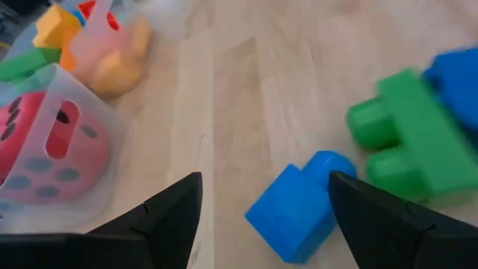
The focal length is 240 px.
[request] Determine whether the gripper is lined up with the small blue brick located at (293, 213) to a tolerance of 4 centimeters.
Options: Yes | No
[reply] Yes
[request] In the gripper's camera frame: up or down to point at the green brick located at (410, 143)?
Options: down | up
[reply] up
[request] Suppose you drive the end effector forward by 2 centimeters. Would you still come up short of the green brick located at (410, 143)?
Options: No | Yes
[reply] No
[request] Based on this wrist cam shot, is the green brick located at (410, 143) left of where the TCP is now?
Options: Yes | No
[reply] No
